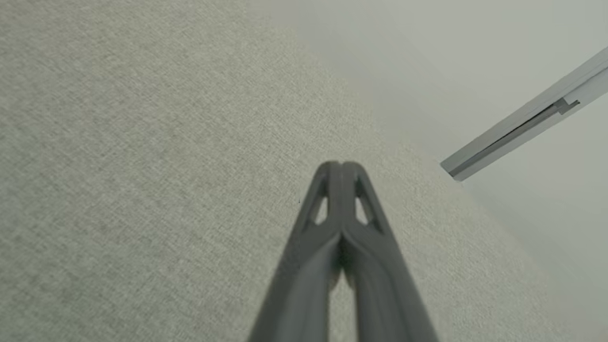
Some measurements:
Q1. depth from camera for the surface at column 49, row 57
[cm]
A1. about 21.0 cm

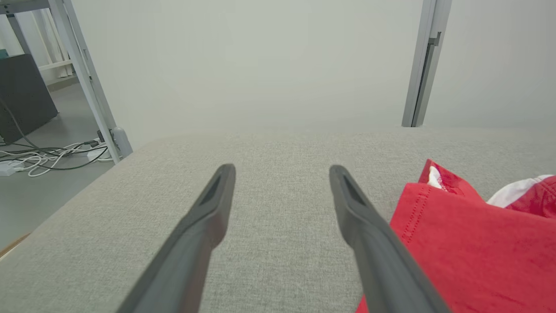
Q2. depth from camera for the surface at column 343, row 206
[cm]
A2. about 8.4 cm

